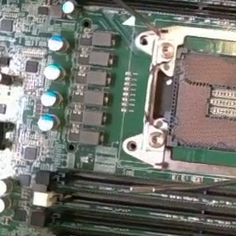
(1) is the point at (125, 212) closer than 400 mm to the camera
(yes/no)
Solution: yes
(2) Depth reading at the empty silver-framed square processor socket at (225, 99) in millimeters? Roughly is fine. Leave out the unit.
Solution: 202
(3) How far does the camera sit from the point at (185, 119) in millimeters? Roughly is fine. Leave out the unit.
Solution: 204
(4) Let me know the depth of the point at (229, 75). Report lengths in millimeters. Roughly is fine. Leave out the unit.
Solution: 200
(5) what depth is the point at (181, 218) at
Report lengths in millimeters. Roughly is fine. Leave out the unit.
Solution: 205
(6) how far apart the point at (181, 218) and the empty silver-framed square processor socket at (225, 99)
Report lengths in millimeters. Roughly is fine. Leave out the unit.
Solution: 67
